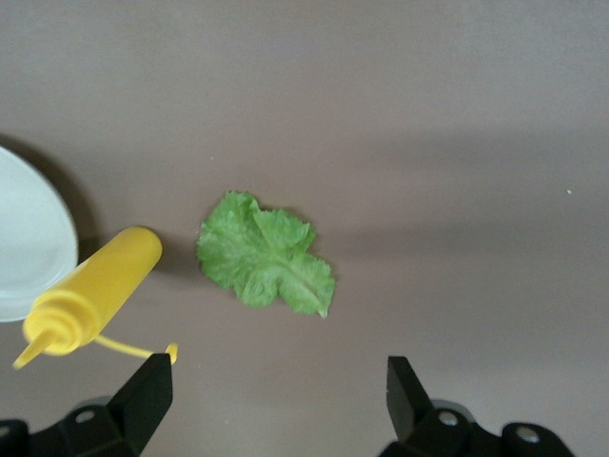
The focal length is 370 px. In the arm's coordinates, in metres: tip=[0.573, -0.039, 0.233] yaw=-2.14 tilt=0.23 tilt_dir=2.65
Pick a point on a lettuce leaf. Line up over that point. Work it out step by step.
Lettuce leaf: at (266, 265)
Going straight down, the gripper lands at: (289, 219)
Gap right in the picture ≈ -0.026 m
Gap up in the picture ≈ -0.051 m
Picture right, in the arm's axes = (cos(yaw), sin(yaw)) = (cos(-2.14), sin(-2.14)) = (-0.539, -0.842)
Picture up, in the arm's axes = (-sin(yaw), cos(yaw)) = (0.842, -0.539)
Move = gap right * picture right + gap up * picture up = -0.026 * (-0.539, -0.842) + (-0.051) * (0.842, -0.539) = (-0.029, 0.049) m
New position = tip + move = (0.573, -0.039) + (-0.029, 0.049) = (0.544, 0.010) m
Distance to move = sqrt((-0.029)^2 + 0.049^2) = 0.057 m
Lined up already (within 0.02 m)? 0.057 >= 0.02, so no
